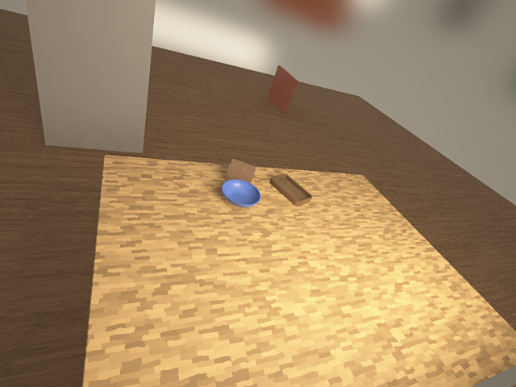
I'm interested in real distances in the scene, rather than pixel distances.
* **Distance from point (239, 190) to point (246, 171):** 6.9 centimetres
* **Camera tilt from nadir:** 56°
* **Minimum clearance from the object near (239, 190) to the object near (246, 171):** 1.6 centimetres
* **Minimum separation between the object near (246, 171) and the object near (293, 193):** 7.5 centimetres
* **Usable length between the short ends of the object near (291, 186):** 14.7 centimetres
